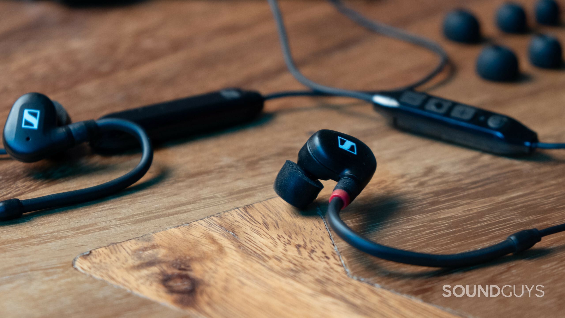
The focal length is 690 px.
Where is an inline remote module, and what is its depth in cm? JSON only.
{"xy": [455, 123], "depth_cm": 20.5}
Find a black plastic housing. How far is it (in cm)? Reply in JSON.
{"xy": [185, 117], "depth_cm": 21.1}
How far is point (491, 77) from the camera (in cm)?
24.5
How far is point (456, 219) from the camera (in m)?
0.178
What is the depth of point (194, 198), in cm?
18.8
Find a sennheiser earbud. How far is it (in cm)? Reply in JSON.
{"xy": [326, 167], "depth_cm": 17.6}
